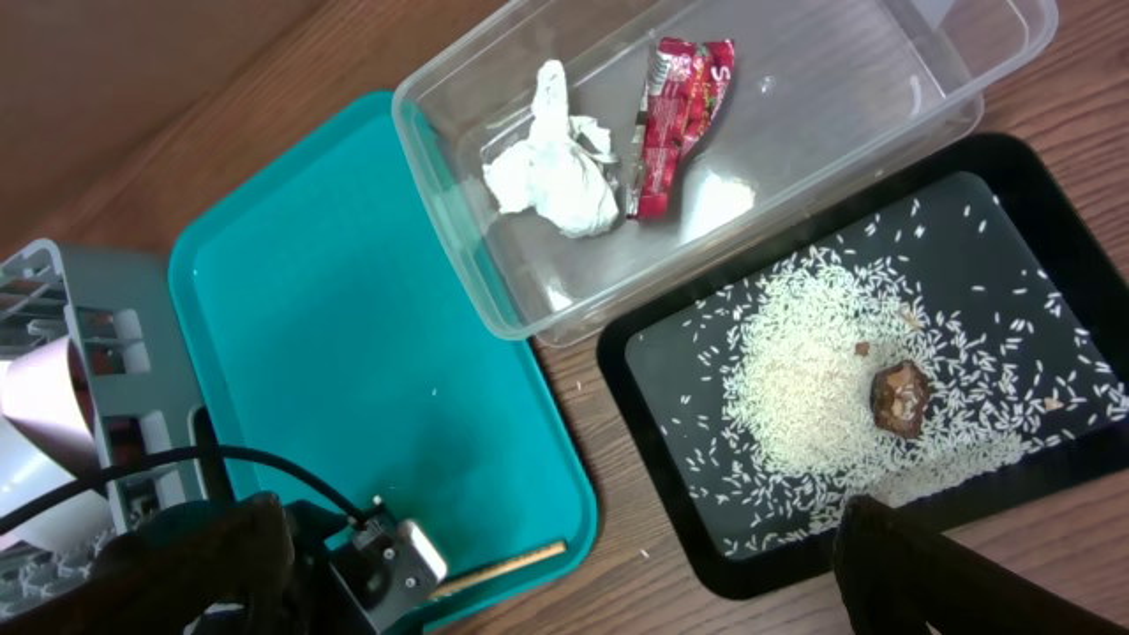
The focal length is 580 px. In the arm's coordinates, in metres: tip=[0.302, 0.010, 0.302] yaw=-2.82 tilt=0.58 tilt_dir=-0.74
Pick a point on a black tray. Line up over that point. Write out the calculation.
Black tray: at (1043, 210)
Going straight down, the gripper lands at: (699, 396)
Offset right in the image ≈ 0.194 m
Offset up in the image ≈ 0.110 m
Image right, in the arm's axes = (cos(yaw), sin(yaw)) = (cos(-2.82), sin(-2.82)) = (-0.949, -0.316)
Image up, in the arm's axes = (-sin(yaw), cos(yaw)) = (0.316, -0.949)
Move = offset right * image right + offset up * image up = 0.194 * (-0.949, -0.316) + 0.110 * (0.316, -0.949) = (-0.149, -0.166) m
Goal = tip + move = (0.302, 0.010) + (-0.149, -0.166) = (0.153, -0.156) m
Distance to move = sqrt((-0.149)^2 + (-0.166)^2) = 0.223 m
Lined up before the move (within 0.02 m)? 0.223 >= 0.02, so no
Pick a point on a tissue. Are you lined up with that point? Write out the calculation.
Tissue: at (551, 157)
Going straight down, the gripper lands at: (699, 396)
Offset right in the image ≈ -0.093 m
Offset up in the image ≈ 0.163 m
Image right, in the arm's axes = (cos(yaw), sin(yaw)) = (cos(-2.82), sin(-2.82)) = (-0.949, -0.316)
Image up, in the arm's axes = (-sin(yaw), cos(yaw)) = (0.316, -0.949)
Move = offset right * image right + offset up * image up = -0.093 * (-0.949, -0.316) + 0.163 * (0.316, -0.949) = (0.140, -0.125) m
Goal = tip + move = (0.302, 0.010) + (0.140, -0.125) = (0.442, -0.115) m
Distance to move = sqrt(0.140^2 + (-0.125)^2) = 0.188 m
Lined up (within 0.02 m)? 0.188 >= 0.02, so no
